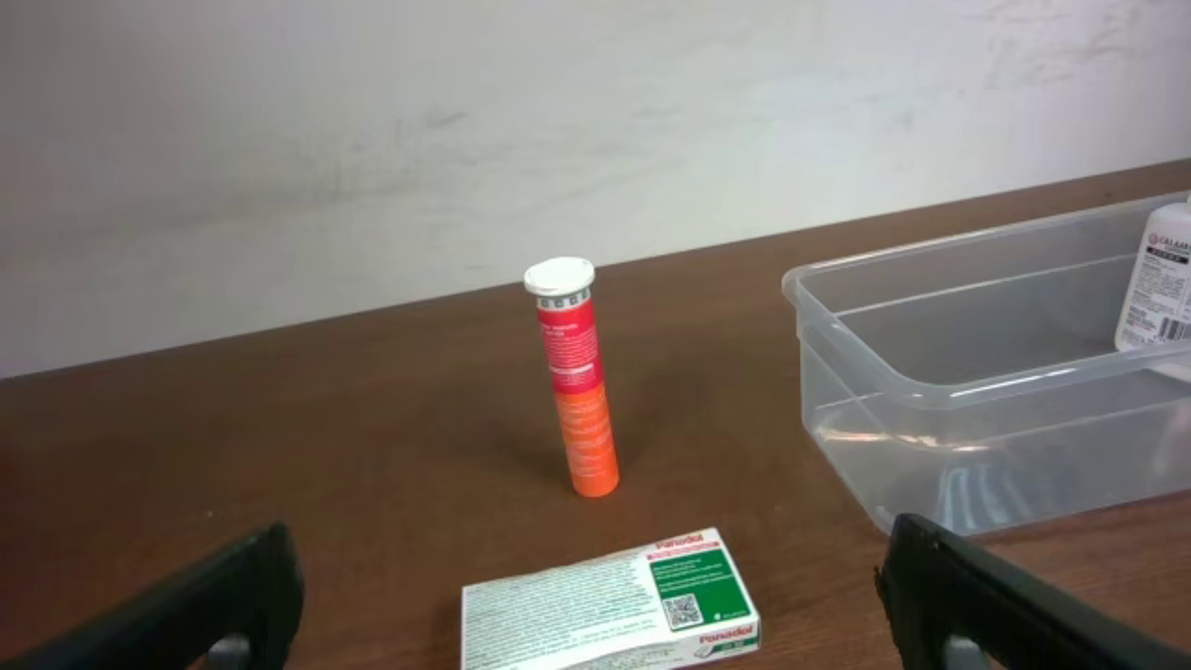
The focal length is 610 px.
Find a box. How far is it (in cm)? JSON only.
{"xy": [990, 425], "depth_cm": 24.3}
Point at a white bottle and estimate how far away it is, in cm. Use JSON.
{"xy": [1156, 313], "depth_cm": 35.8}
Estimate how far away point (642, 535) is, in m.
0.32
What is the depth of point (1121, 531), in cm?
28.1
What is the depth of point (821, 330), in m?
0.30
